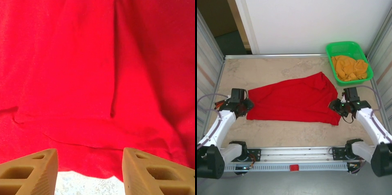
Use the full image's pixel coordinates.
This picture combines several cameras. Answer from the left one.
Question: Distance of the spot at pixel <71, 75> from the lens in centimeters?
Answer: Roughly 18.5 cm

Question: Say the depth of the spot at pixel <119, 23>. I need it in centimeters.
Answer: Roughly 15.1 cm

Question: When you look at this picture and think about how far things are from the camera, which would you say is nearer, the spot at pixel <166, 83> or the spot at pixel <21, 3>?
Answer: The spot at pixel <166, 83>

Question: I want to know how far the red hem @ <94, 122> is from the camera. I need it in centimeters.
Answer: Roughly 18.2 cm

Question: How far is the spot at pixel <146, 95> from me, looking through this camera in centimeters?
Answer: Roughly 15.2 cm

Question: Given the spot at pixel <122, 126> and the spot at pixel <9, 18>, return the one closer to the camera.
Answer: The spot at pixel <122, 126>

